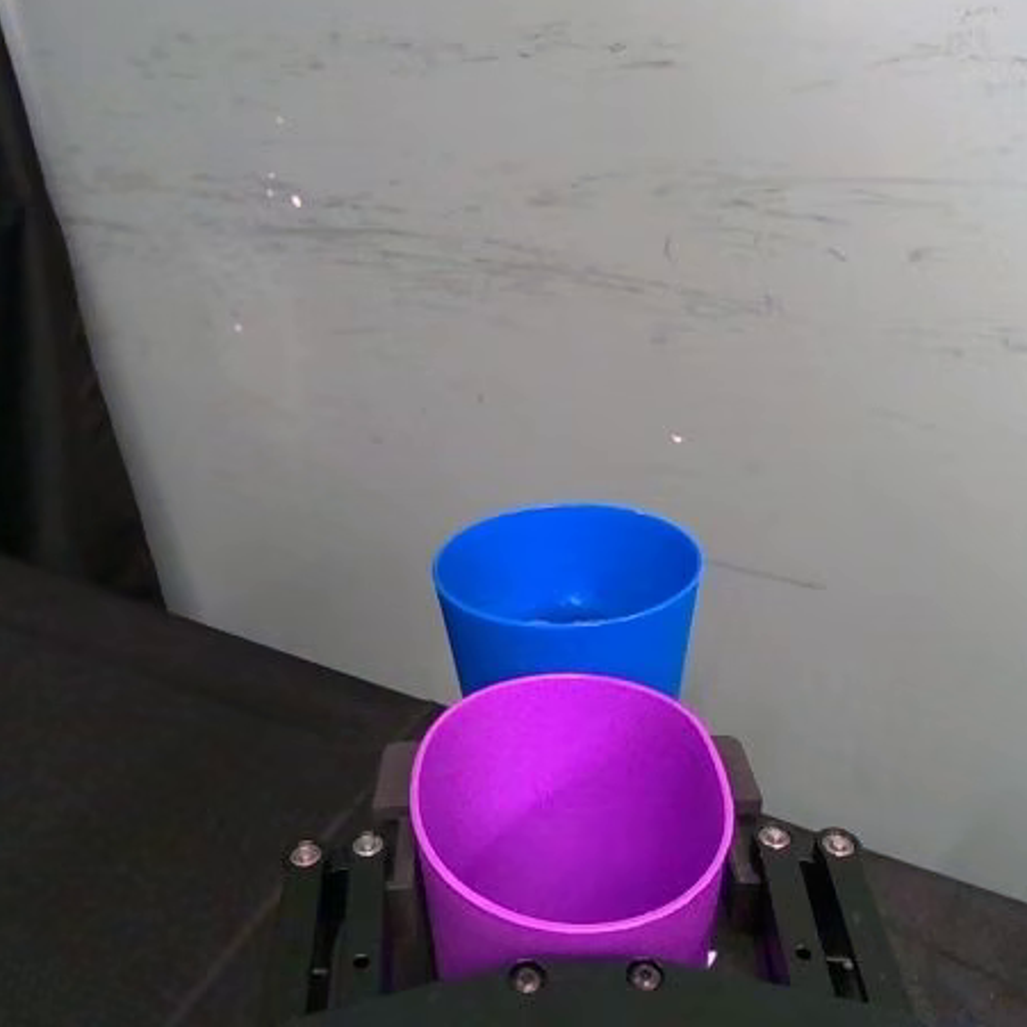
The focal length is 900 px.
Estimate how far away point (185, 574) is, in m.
0.98
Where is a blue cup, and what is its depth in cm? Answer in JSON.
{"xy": [568, 590], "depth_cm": 23.6}
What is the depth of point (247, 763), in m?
0.40
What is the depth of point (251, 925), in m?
0.33
